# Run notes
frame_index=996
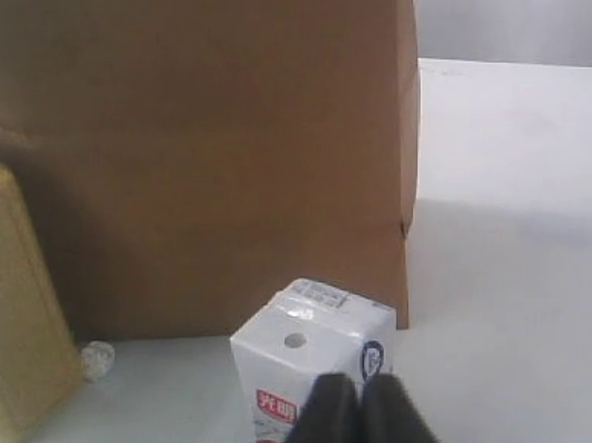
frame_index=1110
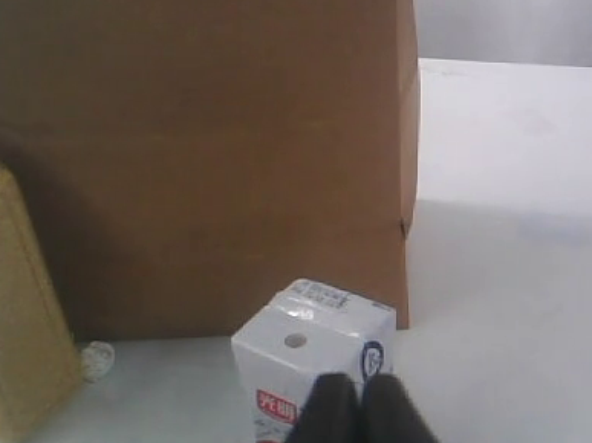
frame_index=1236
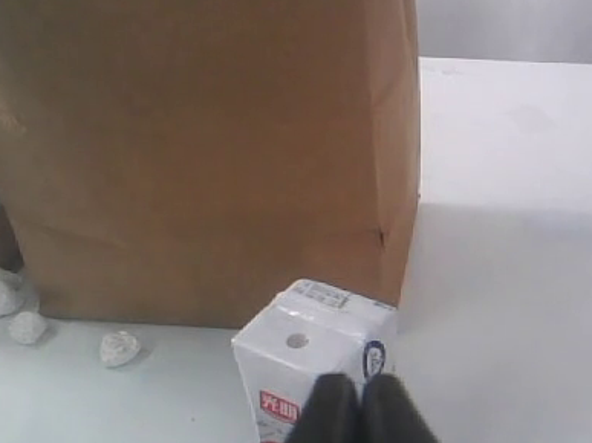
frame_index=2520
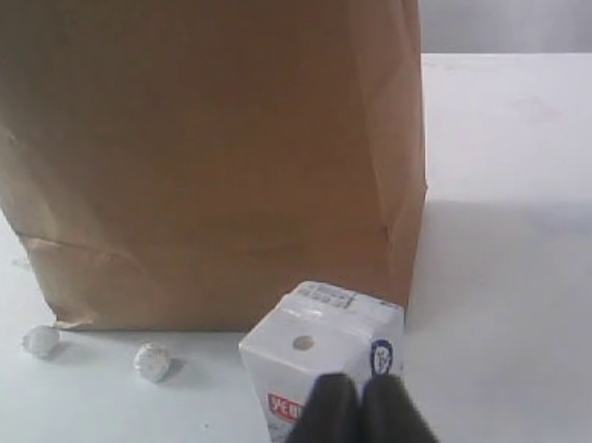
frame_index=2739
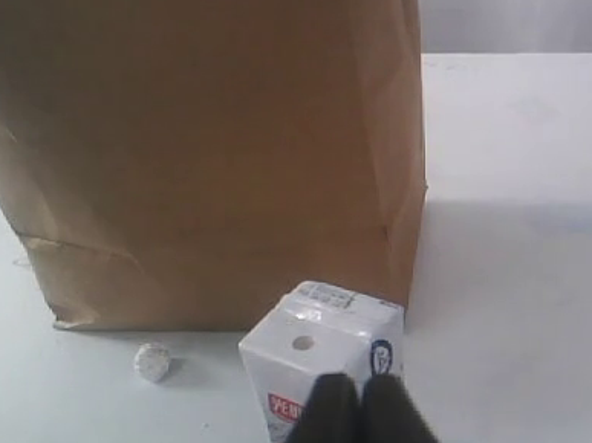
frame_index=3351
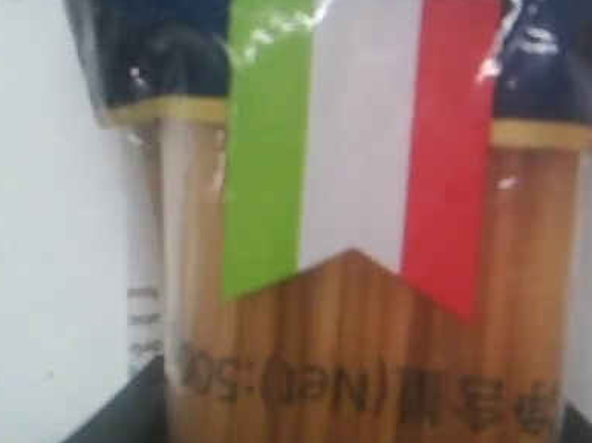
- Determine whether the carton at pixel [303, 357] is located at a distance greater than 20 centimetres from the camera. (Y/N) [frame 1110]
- Y
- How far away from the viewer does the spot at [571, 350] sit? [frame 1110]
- 38.0 centimetres
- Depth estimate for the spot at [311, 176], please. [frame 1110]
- 35.4 centimetres
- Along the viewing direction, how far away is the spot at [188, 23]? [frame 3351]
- 7.9 centimetres
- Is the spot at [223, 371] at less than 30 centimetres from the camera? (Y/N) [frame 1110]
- N
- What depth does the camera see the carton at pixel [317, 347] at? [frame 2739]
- 25.9 centimetres
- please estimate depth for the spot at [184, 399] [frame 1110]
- 38.8 centimetres
